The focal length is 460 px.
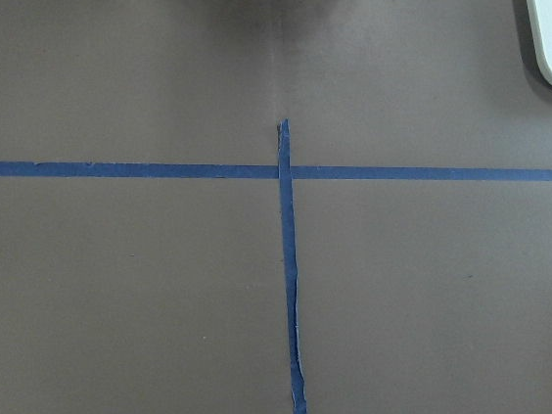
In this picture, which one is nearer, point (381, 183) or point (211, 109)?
point (211, 109)

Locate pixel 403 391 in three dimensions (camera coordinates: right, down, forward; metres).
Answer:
(0.092, 0.133, 0.325)

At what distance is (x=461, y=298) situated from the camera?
1.150 ft

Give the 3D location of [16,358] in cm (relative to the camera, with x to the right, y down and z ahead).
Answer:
(-15.5, 9.1, 27.0)

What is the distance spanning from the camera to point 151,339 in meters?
0.290

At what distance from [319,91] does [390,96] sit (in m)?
0.060

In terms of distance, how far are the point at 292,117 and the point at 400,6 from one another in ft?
0.480

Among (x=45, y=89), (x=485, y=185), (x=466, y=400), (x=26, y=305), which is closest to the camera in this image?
(x=26, y=305)

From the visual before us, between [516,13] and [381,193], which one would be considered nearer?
[381,193]

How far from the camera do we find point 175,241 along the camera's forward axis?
0.306 metres

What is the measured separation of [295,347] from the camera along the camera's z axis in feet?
1.023

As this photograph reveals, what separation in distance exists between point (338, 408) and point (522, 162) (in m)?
0.255

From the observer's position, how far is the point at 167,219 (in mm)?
307

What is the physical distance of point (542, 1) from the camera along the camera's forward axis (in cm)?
42.5

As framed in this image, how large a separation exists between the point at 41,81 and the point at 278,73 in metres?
0.165

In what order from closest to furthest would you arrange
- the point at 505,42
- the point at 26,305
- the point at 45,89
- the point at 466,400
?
the point at 26,305
the point at 45,89
the point at 466,400
the point at 505,42

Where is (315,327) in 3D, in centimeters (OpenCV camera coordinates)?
(2.8, 8.4, 31.8)

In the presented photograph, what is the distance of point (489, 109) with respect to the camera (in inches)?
15.40

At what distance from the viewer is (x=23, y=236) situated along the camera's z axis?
11.16 inches

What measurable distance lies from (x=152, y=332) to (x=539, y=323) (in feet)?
0.986

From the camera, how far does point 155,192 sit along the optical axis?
30.8 cm

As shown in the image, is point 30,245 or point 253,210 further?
point 253,210

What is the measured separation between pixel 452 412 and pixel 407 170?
18.3 centimetres
